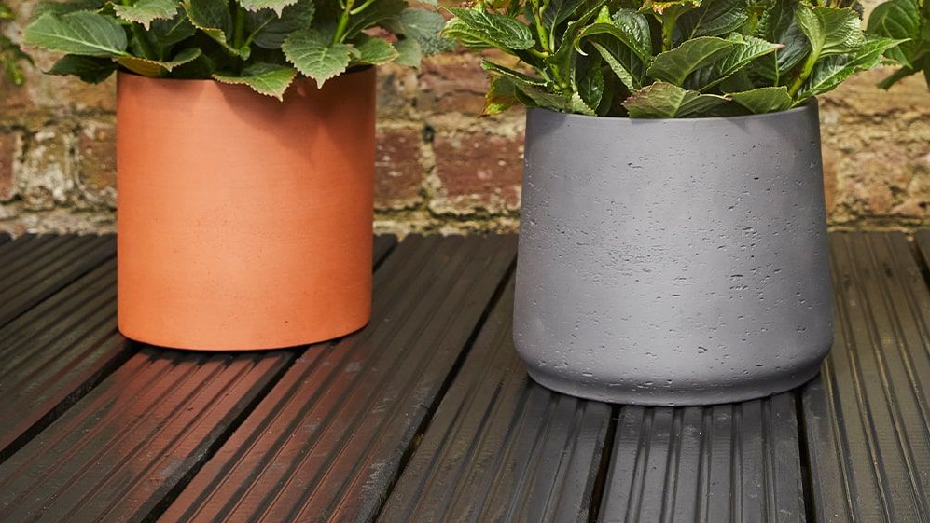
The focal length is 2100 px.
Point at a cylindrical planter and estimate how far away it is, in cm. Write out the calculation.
Pixel: (672, 257)
Endpoints: (520, 264), (825, 249)
Apparent size = sqrt((825 - 520)^2 + (264 - 249)^2) = 305 px
Real size ≈ 25.9 cm
Distance from the camera = focal length * real size / apparent size = 2100 * 25.9 / 305 = 178.3 cm
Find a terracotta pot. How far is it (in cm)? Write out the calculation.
Pixel: (244, 211)
Endpoints: (188, 346), (300, 80)
Apparent size = sqrt((300 - 188)^2 + (346 - 80)^2) = 289 px
Real size ≈ 26.6 cm
Distance from the camera = focal length * real size / apparent size = 2100 * 26.6 / 289 = 193.3 cm
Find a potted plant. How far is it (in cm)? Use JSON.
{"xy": [674, 101], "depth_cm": 175.3}
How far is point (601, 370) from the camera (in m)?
1.790
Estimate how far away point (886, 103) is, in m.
2.557
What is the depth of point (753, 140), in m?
1.777
